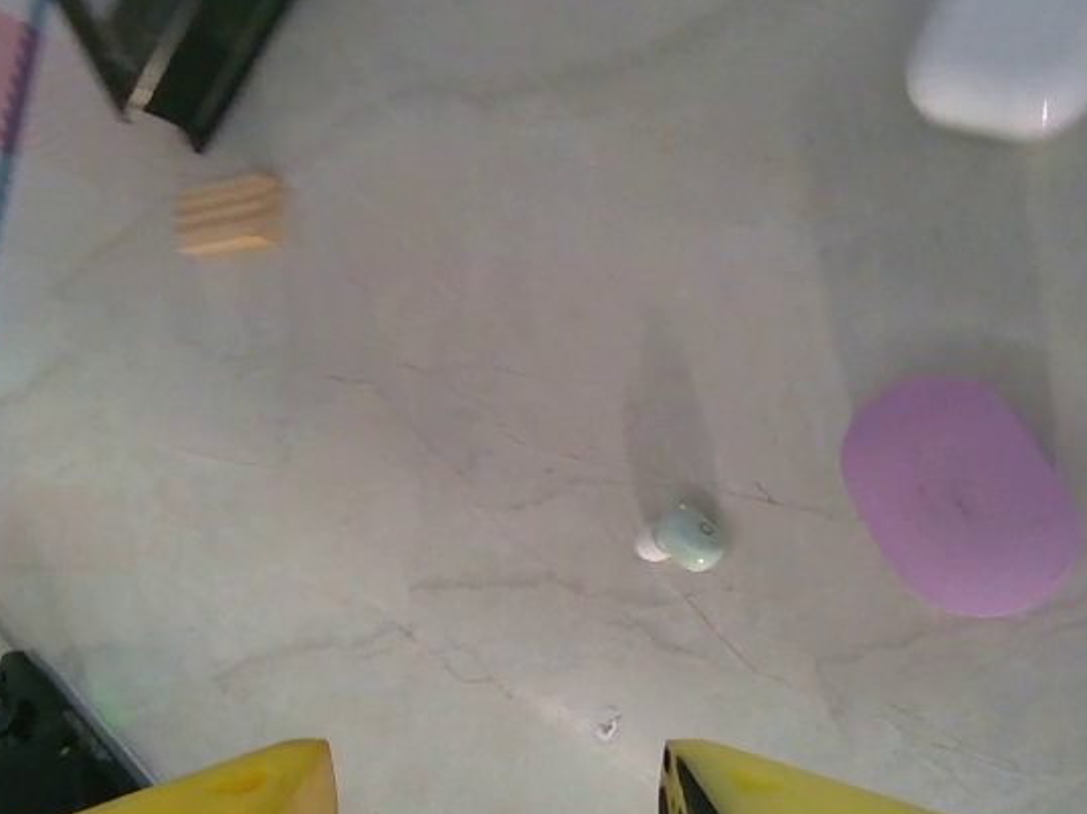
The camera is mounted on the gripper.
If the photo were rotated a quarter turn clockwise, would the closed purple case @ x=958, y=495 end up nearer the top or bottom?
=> bottom
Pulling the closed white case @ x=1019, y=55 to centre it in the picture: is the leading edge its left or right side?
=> left
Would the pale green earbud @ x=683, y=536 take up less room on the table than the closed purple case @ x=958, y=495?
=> yes
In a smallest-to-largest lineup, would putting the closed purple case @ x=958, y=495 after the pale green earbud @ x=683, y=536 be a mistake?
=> no
